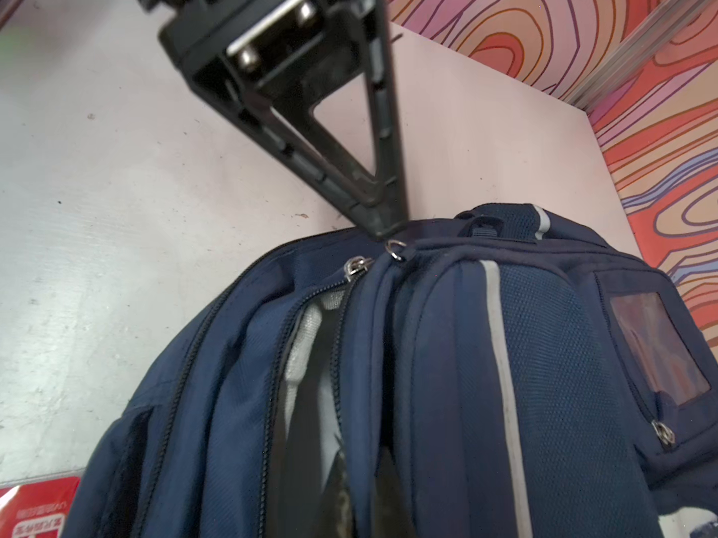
Would you say point <399, 499> is behind point <711, 374>, depth-wise, from the camera's view? Answer yes or no. Answer: No
Need the closer of point <717, 32> and point <180, 302> to the camera. Answer: point <180, 302>
Does point <436, 37> lie beyond 80 cm of the camera? Answer yes or no. Answer: No
Between point <436, 37> and point <180, 302>, how far is it in centimeters? Roughly is fine. Answer: 55
Give me the direct distance from point <263, 119> to point <717, 32>. (in centimeters) Roughly is fine. Answer: 67
Does point <263, 119> sit beyond the 20 cm mark from the camera? Answer yes or no. Answer: No
Give the depth of point <323, 38> relative to the camera. (in centimeters) Roughly is fine. Answer: 11
